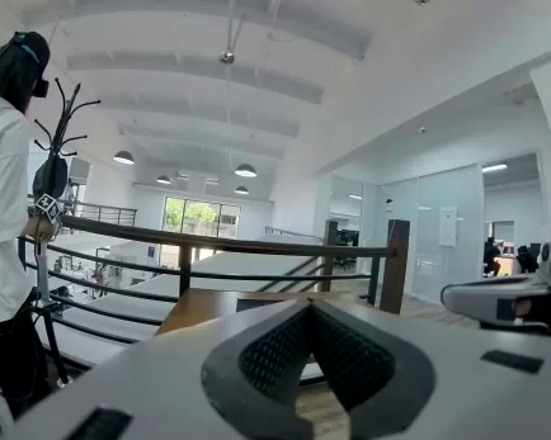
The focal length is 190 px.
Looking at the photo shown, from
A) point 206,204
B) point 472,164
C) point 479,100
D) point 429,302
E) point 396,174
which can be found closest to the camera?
point 479,100

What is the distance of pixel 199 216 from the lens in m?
6.91

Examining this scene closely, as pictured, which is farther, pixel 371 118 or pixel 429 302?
pixel 429 302

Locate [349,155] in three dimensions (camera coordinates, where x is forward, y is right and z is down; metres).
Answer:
(2.431, 1.018, -0.903)

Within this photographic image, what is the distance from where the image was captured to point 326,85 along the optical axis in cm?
312.2

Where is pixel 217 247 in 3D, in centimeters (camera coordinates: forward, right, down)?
(119.4, -35.8, 17.4)

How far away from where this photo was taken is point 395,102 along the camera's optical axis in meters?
1.48

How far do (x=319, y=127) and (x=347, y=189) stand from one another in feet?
5.98

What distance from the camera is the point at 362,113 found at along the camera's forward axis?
204.8cm

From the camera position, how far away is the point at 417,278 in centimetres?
312.4

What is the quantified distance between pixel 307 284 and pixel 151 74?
5.20 meters

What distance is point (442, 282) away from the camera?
8.430 feet

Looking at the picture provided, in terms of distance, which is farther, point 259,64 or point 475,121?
point 259,64

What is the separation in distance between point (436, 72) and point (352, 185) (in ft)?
11.99

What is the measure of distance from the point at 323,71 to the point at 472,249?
4.00 meters

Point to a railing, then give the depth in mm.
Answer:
(221,247), 1198 mm

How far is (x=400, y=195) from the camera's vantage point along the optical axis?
3641 mm

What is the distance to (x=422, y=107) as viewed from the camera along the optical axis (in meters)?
1.16
